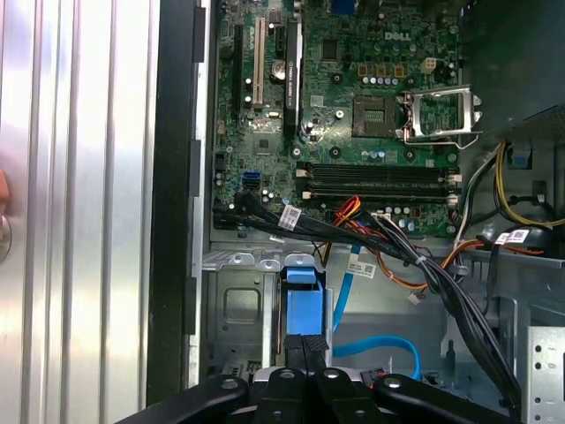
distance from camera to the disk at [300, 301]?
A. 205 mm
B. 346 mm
A.
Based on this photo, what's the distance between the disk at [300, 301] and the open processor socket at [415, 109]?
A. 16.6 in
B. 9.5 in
B.
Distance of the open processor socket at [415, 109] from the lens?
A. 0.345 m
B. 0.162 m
A.
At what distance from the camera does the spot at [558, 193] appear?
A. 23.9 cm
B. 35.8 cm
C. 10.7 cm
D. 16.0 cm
B.
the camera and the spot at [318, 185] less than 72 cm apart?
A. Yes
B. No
A.
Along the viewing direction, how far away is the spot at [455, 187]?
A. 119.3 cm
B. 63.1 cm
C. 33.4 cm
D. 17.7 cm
C.
